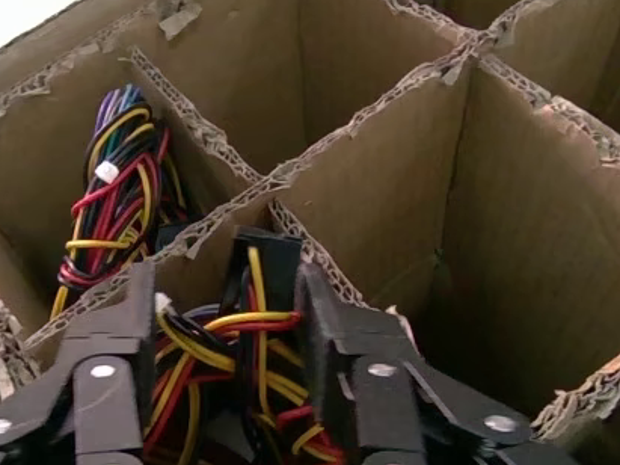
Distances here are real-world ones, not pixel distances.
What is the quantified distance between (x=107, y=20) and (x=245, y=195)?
0.328ft

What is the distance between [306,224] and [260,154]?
0.119m

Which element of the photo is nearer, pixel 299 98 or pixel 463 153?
pixel 463 153

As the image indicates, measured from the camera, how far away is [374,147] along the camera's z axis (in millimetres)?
214

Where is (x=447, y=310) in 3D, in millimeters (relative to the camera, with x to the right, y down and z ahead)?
(61, 36, 317)

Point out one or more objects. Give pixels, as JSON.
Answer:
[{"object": "power supply", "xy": [211, 379]}]

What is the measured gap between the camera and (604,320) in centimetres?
22.9

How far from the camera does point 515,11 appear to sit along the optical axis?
223mm

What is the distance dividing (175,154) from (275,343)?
0.102 meters

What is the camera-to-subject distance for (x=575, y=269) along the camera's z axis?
0.229 meters

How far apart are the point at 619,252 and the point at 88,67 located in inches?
7.28

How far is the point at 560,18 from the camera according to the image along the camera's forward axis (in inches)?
9.31

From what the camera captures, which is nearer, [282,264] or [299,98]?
[282,264]

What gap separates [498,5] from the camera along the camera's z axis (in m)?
0.313

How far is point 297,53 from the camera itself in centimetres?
30.1

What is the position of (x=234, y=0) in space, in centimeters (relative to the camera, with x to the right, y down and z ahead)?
(-3.1, -9.1, 26.4)

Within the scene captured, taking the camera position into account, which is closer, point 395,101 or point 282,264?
point 282,264

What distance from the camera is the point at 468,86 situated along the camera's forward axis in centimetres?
22.5
